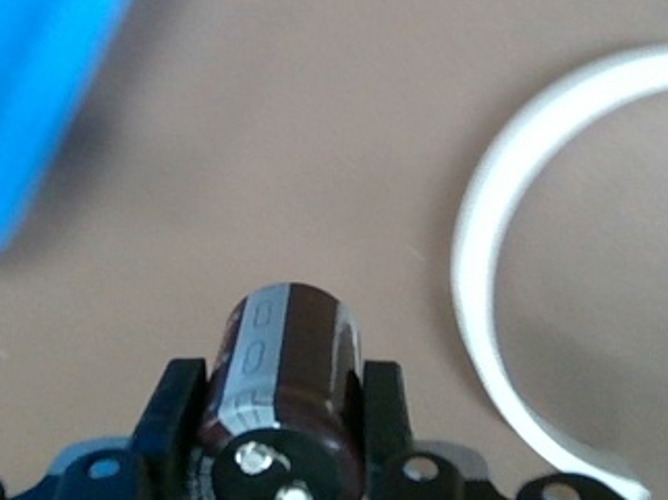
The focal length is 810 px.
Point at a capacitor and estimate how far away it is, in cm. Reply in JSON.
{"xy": [274, 411], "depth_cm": 12.5}
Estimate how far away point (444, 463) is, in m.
0.119
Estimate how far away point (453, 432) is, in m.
0.305
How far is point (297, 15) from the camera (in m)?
0.283
